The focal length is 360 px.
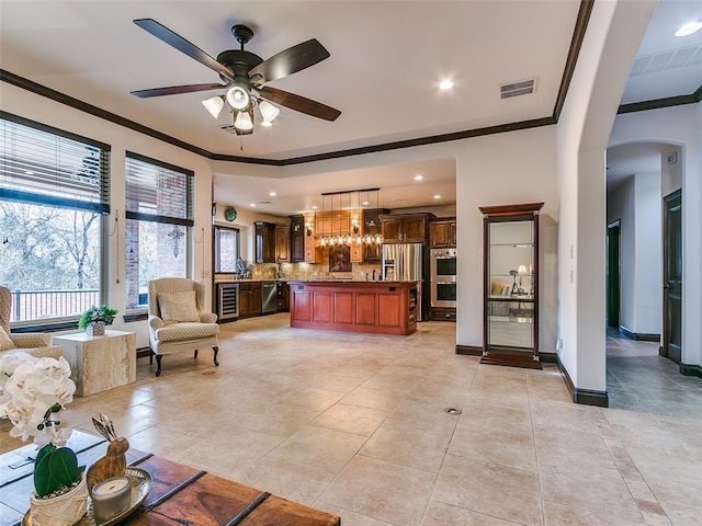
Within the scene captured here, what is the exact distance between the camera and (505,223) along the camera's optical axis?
479 cm

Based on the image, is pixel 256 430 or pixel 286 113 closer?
pixel 256 430

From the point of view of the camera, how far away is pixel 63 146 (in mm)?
4203

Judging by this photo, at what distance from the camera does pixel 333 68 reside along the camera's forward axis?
353 centimetres

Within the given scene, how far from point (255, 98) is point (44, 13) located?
1650mm

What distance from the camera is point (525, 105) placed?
4.37 meters

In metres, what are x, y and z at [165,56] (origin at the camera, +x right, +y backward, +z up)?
(-1.73, -3.36, 1.92)

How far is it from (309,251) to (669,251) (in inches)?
307

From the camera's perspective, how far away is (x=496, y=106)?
14.4 feet

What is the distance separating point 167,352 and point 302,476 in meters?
2.80

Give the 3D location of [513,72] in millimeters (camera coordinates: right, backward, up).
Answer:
(1638, -3625, 1914)

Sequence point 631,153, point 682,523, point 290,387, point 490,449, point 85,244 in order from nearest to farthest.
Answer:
point 682,523 → point 490,449 → point 290,387 → point 85,244 → point 631,153

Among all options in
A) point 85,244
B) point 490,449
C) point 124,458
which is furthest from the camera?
point 85,244

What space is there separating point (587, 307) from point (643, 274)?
4015 mm

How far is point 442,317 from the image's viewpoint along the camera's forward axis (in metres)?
8.57

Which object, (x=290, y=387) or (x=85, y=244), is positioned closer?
(x=290, y=387)

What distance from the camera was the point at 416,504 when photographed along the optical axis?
1.88 metres

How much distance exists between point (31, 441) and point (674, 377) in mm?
5936

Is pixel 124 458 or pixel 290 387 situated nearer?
pixel 124 458

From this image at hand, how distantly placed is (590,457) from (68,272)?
5.39m

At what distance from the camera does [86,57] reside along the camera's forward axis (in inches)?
133

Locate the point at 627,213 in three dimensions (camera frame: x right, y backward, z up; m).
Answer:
(5.10, -6.64, 0.92)

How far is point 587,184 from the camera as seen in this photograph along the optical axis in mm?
3309
